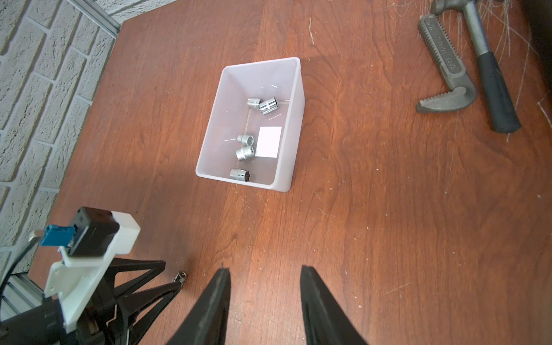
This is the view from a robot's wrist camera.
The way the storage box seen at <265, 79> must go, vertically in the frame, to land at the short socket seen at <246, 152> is down.
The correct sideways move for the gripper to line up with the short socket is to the left.
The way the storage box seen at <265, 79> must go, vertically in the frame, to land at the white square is down.
